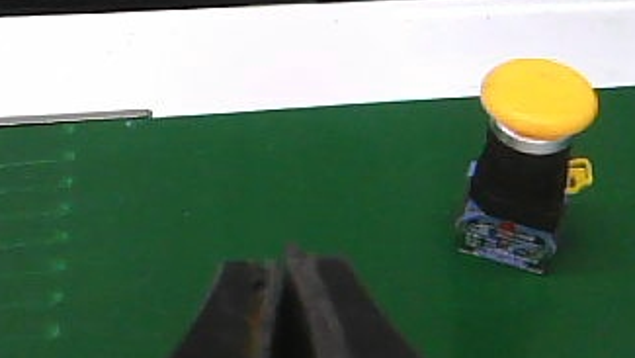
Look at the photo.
The true width of the yellow round-capped button at column 542, row 100 is 3.8 cm.
From the lens, the yellow round-capped button at column 542, row 100 is about 32.1 cm away.
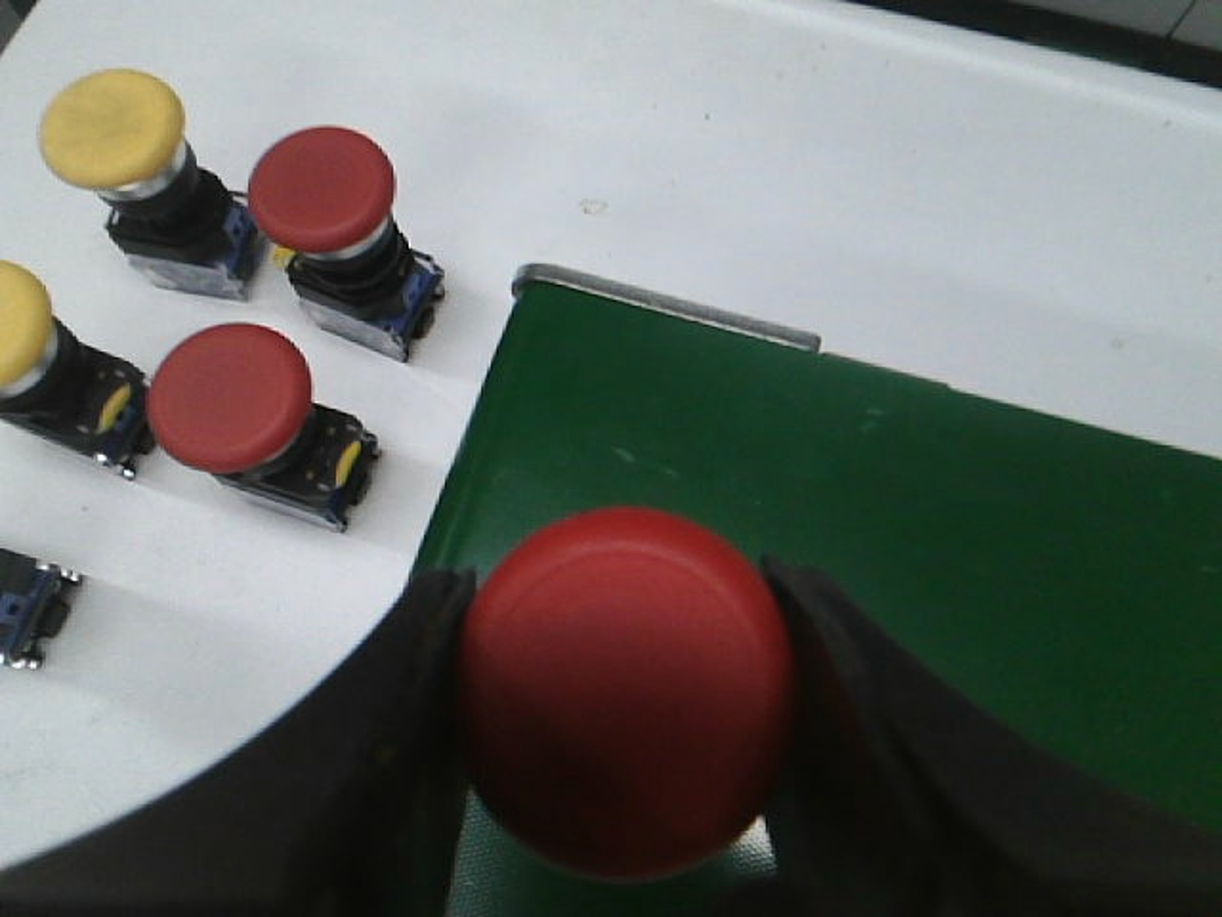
The true width of the red button at column 231, row 402 is 3.7 cm.
From the lens, the yellow round-capped button at column 111, row 128 is about 24.8 cm away.
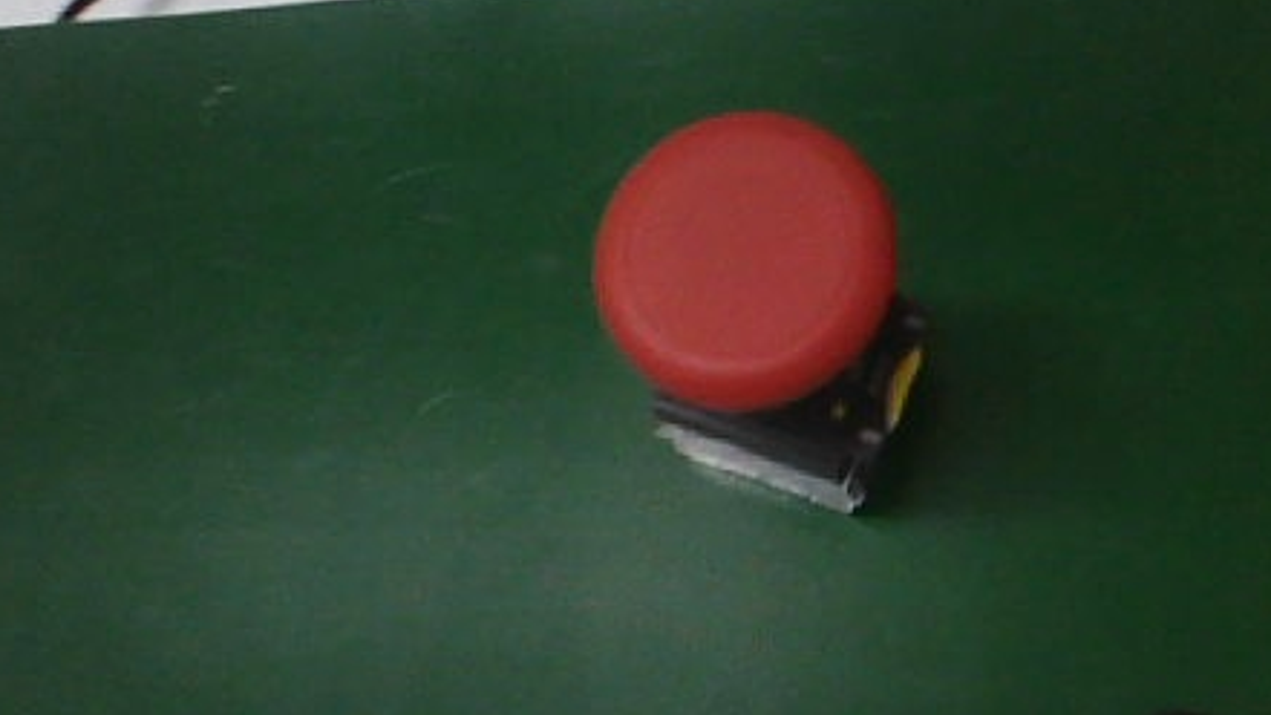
From the lens, the red button at column 747, row 243 is about 17.3 cm away.
